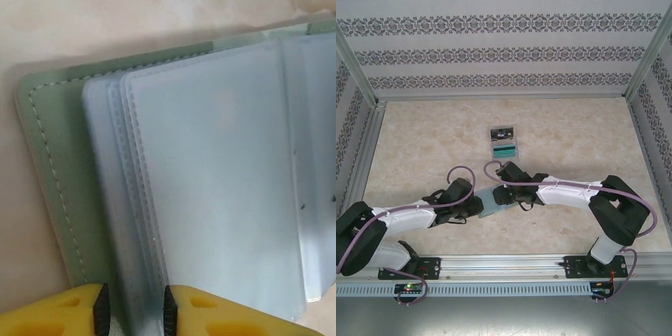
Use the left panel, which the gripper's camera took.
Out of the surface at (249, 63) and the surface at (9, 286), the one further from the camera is the surface at (249, 63).
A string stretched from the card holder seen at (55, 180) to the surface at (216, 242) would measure 5.2cm.
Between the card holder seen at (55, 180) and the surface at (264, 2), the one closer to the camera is the card holder seen at (55, 180).
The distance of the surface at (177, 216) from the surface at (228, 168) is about 2.3cm.
